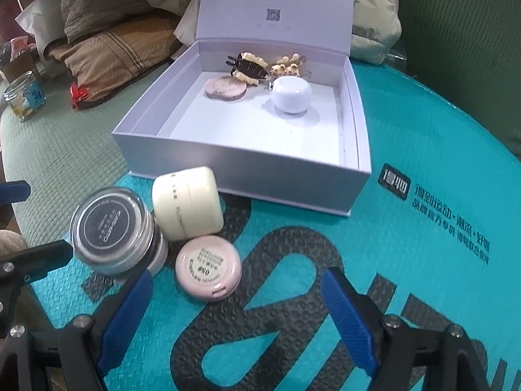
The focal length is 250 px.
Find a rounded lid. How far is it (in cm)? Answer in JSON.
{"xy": [208, 263], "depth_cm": 17.2}
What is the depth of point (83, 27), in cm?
29.9
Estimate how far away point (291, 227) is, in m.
0.206
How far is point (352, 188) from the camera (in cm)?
17.6
